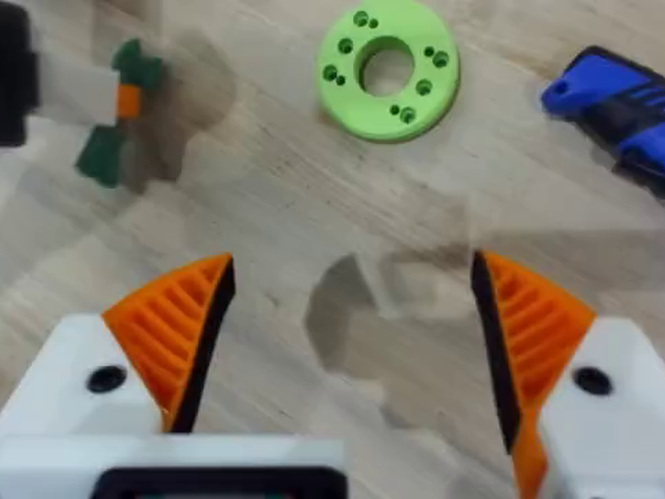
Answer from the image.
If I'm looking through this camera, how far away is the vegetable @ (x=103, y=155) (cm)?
approximately 34.4cm
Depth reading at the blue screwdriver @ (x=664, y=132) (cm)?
approximately 25.7cm
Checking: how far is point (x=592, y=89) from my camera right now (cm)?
approximately 27.0cm
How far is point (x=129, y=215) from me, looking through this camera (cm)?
approximately 37.8cm
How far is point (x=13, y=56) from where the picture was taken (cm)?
approximately 23.6cm
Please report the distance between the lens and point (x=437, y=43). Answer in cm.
approximately 30.4cm
